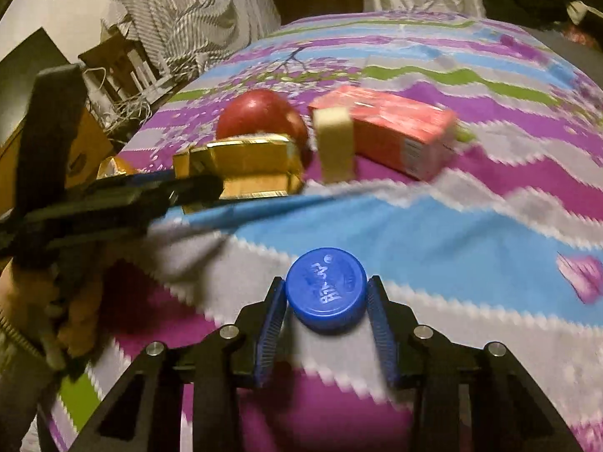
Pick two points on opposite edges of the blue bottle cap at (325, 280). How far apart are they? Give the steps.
True size ≈ 4.2 cm
Endpoints: (323, 247), (329, 331)
Size in pixels = √((329 - 323)² + (331 - 247)²) = 84 px
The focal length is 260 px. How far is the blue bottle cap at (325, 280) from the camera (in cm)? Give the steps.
Distance from the camera = focal length × true size / size in pixels = 260 × 4.2 / 84 = 13.0 cm
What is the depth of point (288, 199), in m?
0.179
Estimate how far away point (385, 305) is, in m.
0.097
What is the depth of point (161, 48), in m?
0.907
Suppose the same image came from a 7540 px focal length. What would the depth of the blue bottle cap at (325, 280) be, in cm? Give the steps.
Distance from the camera = focal length × true size / size in pixels = 7540 × 4.2 / 84 = 377.0 cm
